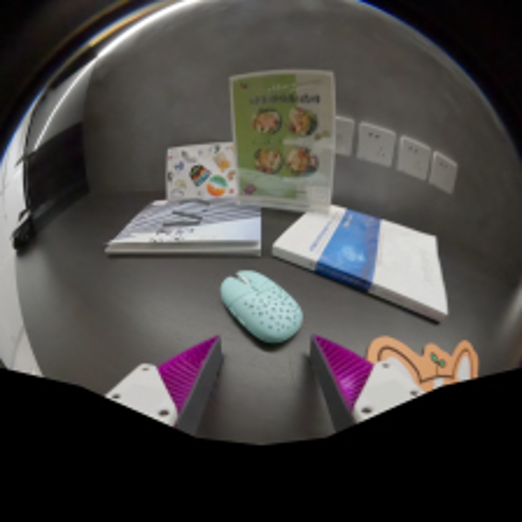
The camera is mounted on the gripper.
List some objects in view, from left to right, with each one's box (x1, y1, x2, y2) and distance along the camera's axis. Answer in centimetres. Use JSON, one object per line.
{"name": "white patterned card", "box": [165, 142, 238, 200], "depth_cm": 48.8}
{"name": "mint green computer mouse", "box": [221, 270, 303, 343], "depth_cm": 19.2}
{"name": "green menu sign", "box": [231, 70, 336, 210], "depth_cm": 32.4}
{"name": "white and blue book", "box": [273, 205, 447, 322], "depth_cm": 26.4}
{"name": "white wall socket", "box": [336, 117, 354, 156], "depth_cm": 33.9}
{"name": "white wall socket", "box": [357, 124, 396, 168], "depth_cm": 33.4}
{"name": "white wall socket", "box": [398, 135, 431, 179], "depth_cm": 30.2}

